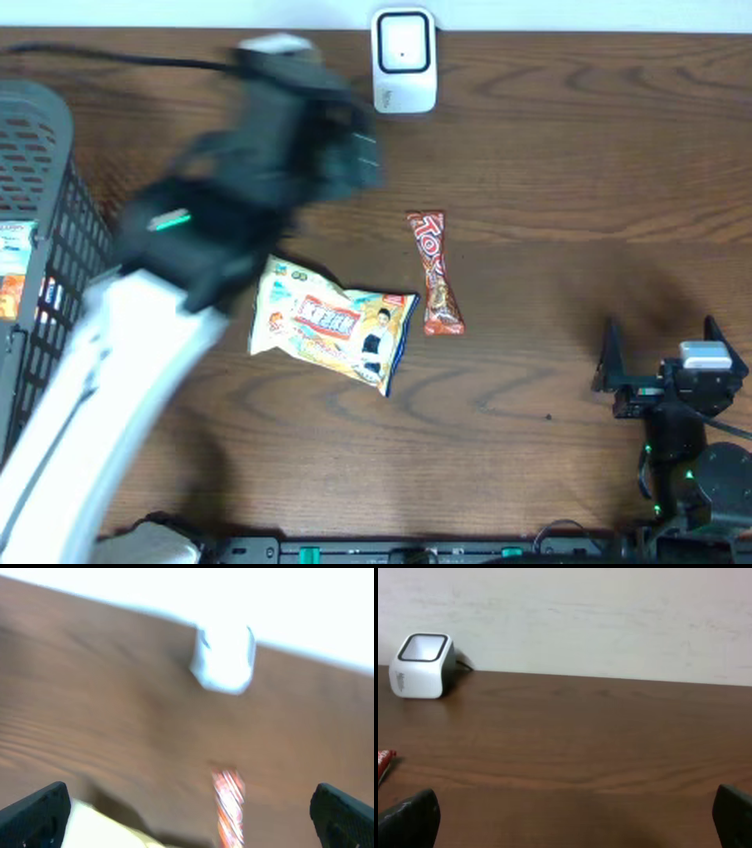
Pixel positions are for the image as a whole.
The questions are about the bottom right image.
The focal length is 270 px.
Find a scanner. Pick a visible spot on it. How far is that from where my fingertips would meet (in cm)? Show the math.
Where the fingertips would meet: at (571, 813), depth ≈ 9.5 cm
Scanner: at (421, 666), depth ≈ 44.8 cm
Ahead = object depth - fingertip depth = 44.8 - 9.5 = 35.3 cm
Right of the fingertips ≈ -25.2 cm
Down from the fingertips ≈ -11.7 cm
Distance = √(ahead² + right² + down²) = √(35.3² + (-25.2)² + (-11.7)²) = 44.9 cm
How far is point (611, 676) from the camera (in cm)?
60.6
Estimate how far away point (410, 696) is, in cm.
46.6
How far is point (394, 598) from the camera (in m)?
0.525
